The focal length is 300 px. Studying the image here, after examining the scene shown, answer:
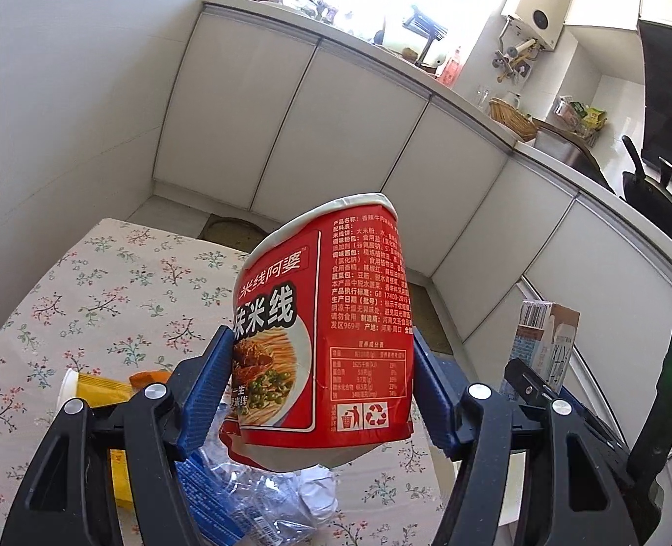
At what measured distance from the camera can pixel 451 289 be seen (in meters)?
1.163

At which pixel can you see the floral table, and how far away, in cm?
(90,290), 32.7 cm

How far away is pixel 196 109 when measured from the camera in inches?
31.97

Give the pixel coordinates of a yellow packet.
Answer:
(99, 388)

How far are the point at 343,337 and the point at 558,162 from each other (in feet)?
3.387

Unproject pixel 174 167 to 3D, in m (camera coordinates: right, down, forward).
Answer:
(-0.575, -0.375, 0.927)

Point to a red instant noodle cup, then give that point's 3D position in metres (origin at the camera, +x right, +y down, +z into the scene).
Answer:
(324, 329), at (-0.003, 0.017, 0.092)

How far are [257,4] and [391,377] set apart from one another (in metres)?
1.017

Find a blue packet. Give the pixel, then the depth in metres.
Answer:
[207, 506], 0.190 metres

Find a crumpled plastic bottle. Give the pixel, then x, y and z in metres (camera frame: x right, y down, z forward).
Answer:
(266, 506), at (-0.057, 0.208, 0.205)

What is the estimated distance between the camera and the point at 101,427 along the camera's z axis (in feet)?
0.186

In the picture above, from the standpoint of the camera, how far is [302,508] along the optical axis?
0.213 meters

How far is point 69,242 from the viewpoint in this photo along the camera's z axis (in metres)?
0.513

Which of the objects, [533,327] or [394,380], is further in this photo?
[533,327]

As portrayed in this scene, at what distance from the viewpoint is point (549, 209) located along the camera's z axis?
2.538 feet

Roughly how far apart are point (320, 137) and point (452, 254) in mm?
715

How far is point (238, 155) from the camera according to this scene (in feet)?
3.053

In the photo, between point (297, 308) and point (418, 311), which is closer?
point (297, 308)

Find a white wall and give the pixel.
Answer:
(50,108)

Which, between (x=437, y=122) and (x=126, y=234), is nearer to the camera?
(x=126, y=234)

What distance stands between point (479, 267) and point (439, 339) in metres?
0.316

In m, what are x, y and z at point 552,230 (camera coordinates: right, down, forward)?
(0.667, -0.118, 0.750)

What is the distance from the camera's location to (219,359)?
0.097 m
